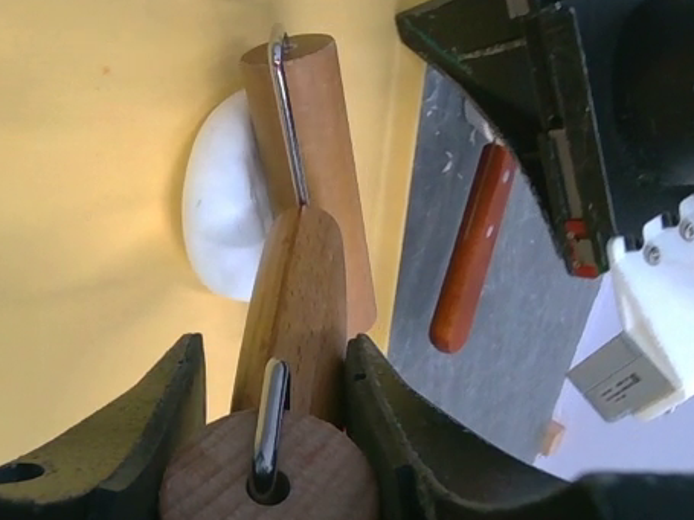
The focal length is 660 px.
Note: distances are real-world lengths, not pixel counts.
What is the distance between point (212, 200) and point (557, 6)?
116 millimetres

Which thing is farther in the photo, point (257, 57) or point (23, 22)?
point (257, 57)

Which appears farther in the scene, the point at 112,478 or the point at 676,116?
the point at 676,116

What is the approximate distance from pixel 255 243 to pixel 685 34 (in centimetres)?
14.0

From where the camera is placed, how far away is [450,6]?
0.247m

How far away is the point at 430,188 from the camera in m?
0.357

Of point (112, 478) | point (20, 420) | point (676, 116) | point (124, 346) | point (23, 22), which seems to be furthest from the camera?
point (124, 346)

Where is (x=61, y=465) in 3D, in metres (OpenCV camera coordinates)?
(-0.033, 0.024, 0.073)

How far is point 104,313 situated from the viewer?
216mm

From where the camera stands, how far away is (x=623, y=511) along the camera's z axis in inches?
1.41

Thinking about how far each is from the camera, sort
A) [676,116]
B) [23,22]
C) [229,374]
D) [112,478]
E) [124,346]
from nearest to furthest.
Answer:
[112,478] → [23,22] → [676,116] → [124,346] → [229,374]

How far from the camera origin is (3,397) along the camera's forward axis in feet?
0.645

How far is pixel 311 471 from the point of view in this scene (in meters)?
0.092

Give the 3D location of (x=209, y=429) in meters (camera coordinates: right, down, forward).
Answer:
(-0.020, 0.025, 0.095)

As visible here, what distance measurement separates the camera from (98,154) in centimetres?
19.3

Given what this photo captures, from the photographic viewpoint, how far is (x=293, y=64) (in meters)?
0.191

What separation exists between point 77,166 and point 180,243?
52 mm

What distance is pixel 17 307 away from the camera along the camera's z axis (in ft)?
0.621

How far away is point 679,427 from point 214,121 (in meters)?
0.649

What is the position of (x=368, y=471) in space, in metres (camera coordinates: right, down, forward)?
(0.003, 0.030, 0.093)

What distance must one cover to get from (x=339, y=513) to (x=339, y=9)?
0.207 m

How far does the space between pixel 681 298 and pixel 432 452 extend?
0.522ft
